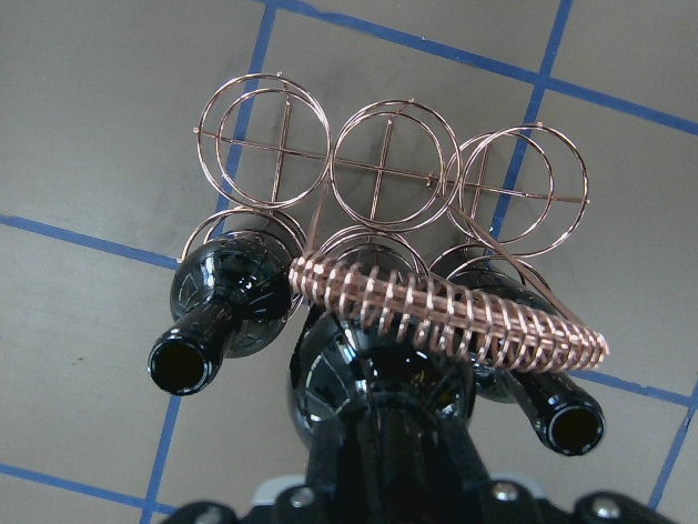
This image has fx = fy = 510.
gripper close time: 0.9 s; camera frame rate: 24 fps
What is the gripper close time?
0.9 s
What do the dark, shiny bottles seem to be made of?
They seem to be made of dark glass.
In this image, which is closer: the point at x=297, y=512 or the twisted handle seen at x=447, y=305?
It's the point at x=297, y=512.
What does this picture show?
A view from above of a copper-coloured wire rack with a coiled handle, holding three dark bottles on a grey surface marked with blue lines, with part of a black gripper at the bottom edge.
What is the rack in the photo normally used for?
It is used for holding and carrying bottles.
